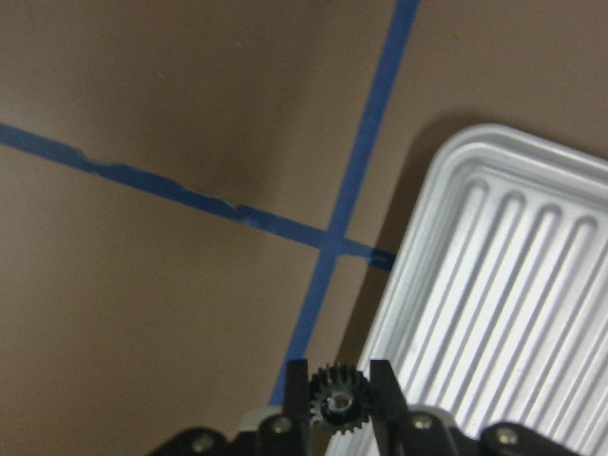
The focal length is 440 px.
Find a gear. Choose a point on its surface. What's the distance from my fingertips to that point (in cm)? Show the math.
Where the fingertips would meet: pixel (338, 387), depth ≈ 16.0 cm
Gear: pixel (340, 393), depth ≈ 13.7 cm
Forward = object depth − fingertip depth = 13.7 − 16.0 = -2.3 cm
Right of the fingertips ≈ -0.1 cm
Down from the fingertips ≈ -0.6 cm
Total distance = √(forward² + right² + down²) = √((-2.3)² + (-0.1)² + (-0.6)²) = 2.4 cm
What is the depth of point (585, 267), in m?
0.231
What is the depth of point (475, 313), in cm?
23.6
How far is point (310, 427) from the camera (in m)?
0.111
